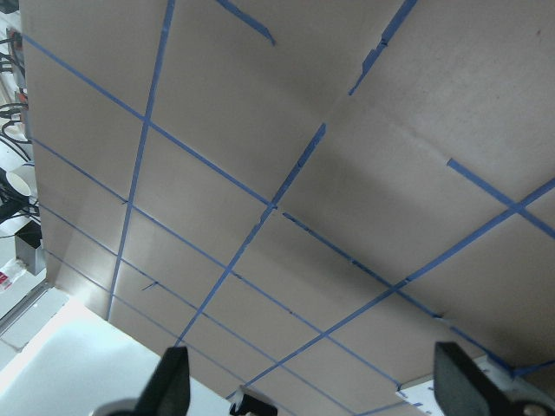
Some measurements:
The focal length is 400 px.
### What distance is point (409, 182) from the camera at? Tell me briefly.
Looking through the camera, point (409, 182) is about 51.2 cm away.

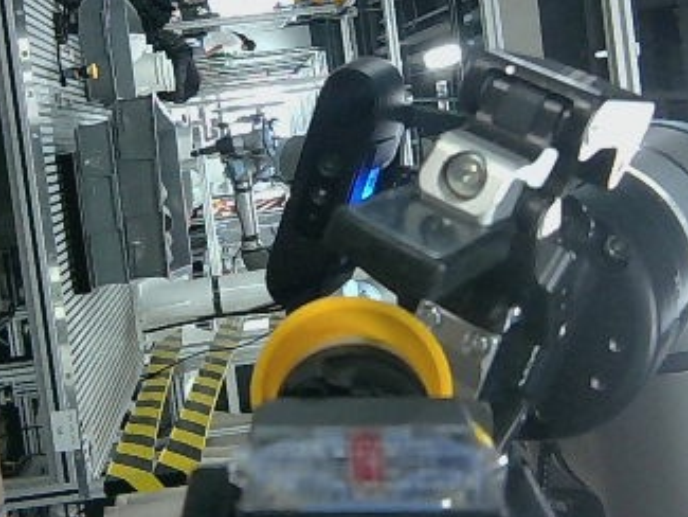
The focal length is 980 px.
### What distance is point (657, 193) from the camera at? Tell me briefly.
Looking through the camera, point (657, 193) is about 31.2 cm away.

